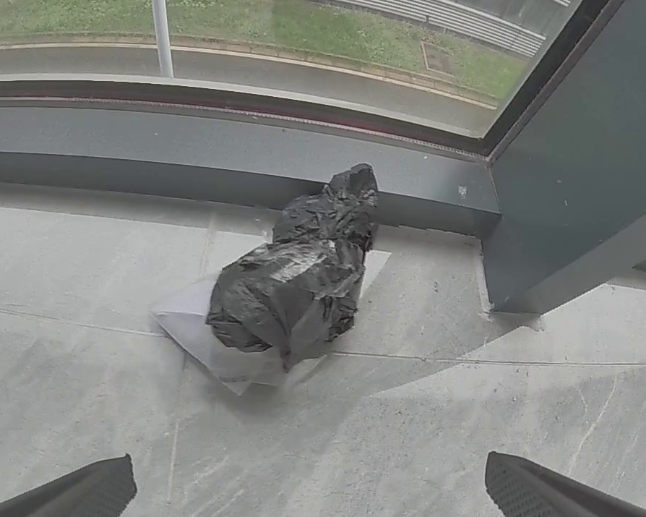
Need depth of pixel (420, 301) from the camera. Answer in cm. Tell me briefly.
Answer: From the lens, pixel (420, 301) is about 33.0 cm away.
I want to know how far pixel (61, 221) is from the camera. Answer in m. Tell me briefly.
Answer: The depth of pixel (61, 221) is 0.289 m.
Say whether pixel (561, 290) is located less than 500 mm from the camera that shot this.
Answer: Yes
